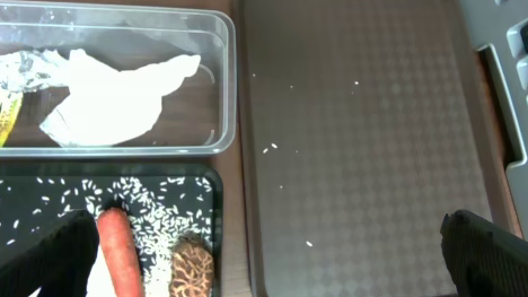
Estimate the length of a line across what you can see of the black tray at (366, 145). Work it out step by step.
True size: about 30.2 cm
Opposite edges: (243, 140), (488, 128)
Apparent size = sqrt((488 - 243)^2 + (140 - 128)^2) = 245 px
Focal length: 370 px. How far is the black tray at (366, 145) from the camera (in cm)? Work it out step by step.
Depth = focal length * true size / apparent size = 370 * 30.2 / 245 = 45.6 cm
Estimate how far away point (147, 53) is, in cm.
40.6
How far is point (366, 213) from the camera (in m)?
0.403
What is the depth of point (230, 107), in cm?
31.9
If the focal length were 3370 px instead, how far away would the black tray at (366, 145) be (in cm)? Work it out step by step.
Depth = focal length * true size / apparent size = 3370 * 30.2 / 245 = 415.4 cm
